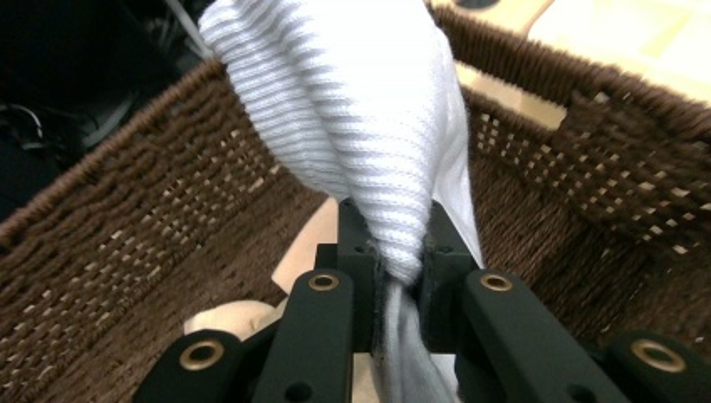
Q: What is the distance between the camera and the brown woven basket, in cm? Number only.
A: 21.1
